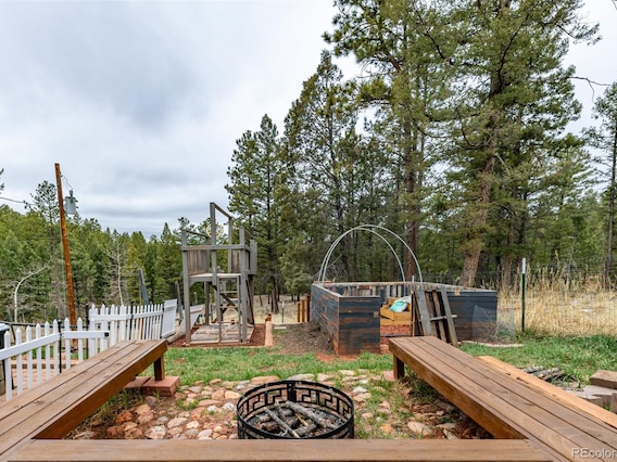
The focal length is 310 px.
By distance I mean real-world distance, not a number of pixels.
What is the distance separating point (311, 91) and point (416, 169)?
24.5 feet

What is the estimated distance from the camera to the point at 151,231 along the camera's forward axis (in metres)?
50.3

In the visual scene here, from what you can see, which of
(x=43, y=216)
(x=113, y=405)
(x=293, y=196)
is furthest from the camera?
(x=43, y=216)

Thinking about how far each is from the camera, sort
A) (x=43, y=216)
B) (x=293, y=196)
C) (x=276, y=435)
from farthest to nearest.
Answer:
(x=43, y=216) → (x=293, y=196) → (x=276, y=435)

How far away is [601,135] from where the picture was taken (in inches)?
577

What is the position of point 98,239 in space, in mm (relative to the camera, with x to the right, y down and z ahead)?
(-25374, 973, 35850)

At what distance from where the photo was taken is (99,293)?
31137 mm

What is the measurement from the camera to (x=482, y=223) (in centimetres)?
925

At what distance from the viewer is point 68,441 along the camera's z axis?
1023 millimetres

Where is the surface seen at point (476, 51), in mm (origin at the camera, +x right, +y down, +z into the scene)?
(4547, -4899, 8603)

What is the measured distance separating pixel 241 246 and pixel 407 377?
16.0 feet

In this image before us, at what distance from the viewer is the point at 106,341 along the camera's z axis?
122 inches

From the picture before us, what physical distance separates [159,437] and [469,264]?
32.5 ft

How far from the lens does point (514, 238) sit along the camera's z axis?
15.3 metres

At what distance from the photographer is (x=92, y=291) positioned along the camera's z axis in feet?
99.3

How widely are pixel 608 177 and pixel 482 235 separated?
10.5 metres

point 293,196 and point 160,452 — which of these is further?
point 293,196

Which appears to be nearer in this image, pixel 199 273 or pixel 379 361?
pixel 379 361

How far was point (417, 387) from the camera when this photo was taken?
2655 mm

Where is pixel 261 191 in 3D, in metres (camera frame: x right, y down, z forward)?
(-3.33, -2.76, 21.21)

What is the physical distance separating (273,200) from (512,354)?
18249mm

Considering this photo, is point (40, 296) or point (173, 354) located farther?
point (40, 296)

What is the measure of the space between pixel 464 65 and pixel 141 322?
10.8 metres
